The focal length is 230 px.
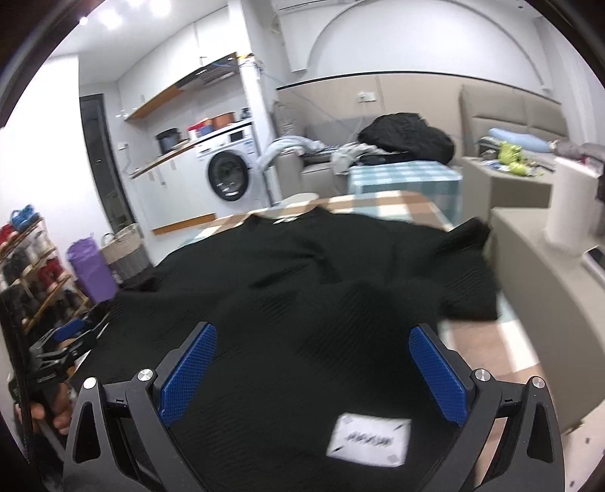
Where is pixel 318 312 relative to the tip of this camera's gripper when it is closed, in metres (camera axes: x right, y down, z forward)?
(0.008, 0.022, 0.124)

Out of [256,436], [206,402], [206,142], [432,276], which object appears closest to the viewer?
[256,436]

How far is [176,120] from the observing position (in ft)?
8.271

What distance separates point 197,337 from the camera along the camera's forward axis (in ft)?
0.314

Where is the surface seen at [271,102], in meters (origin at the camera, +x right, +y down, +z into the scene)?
(-0.403, -1.626, 1.946)

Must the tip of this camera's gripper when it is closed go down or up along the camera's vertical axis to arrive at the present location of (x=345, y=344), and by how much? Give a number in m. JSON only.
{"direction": "down", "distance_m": 0.049}

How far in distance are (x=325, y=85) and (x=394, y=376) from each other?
2859 millimetres

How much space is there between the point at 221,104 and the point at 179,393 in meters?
3.320

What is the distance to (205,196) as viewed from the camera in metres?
2.409

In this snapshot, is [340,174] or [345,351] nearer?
[345,351]

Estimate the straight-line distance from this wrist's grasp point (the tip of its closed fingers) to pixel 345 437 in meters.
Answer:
0.111

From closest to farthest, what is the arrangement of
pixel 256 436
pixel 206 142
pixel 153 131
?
pixel 256 436, pixel 206 142, pixel 153 131

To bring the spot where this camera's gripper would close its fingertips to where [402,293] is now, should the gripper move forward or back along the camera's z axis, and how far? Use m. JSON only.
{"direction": "forward", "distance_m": 0.057}

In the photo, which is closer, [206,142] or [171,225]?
[206,142]

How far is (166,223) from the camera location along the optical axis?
2.743 metres

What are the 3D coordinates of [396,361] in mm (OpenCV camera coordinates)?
(79, 93, 188)

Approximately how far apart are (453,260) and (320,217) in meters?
0.328

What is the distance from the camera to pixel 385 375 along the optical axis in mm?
186

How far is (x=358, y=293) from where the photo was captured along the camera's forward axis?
24.6 cm

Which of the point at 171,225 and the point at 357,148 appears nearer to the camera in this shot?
the point at 357,148

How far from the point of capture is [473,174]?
704 mm

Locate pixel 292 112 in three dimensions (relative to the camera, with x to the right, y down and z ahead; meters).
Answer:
(-0.184, -1.511, 2.006)

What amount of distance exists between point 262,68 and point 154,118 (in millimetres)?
2157

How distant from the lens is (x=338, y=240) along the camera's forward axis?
41.5 centimetres

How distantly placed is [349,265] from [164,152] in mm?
3101

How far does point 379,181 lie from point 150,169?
2.903 metres

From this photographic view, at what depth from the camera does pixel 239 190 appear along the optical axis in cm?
216.5
